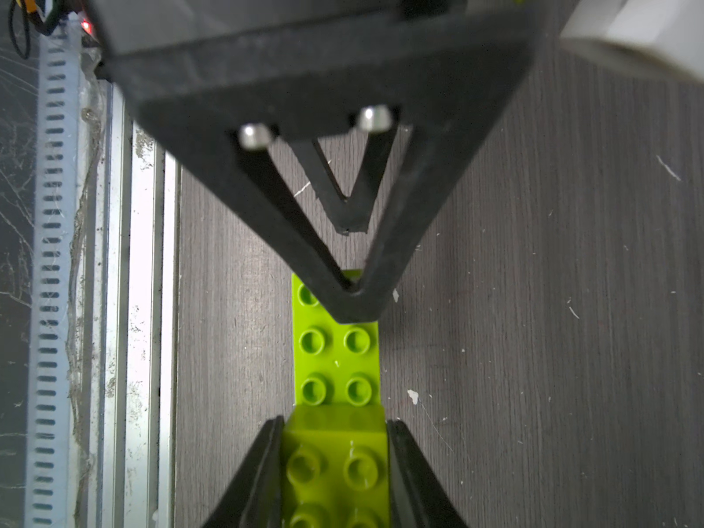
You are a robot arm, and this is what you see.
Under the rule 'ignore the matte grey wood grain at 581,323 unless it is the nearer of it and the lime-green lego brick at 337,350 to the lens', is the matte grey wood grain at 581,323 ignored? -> yes
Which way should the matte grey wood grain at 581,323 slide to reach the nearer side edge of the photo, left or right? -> right
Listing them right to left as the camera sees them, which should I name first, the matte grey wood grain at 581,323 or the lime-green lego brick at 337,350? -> the matte grey wood grain
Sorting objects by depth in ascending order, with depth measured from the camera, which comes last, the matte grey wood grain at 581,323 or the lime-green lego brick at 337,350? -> the matte grey wood grain
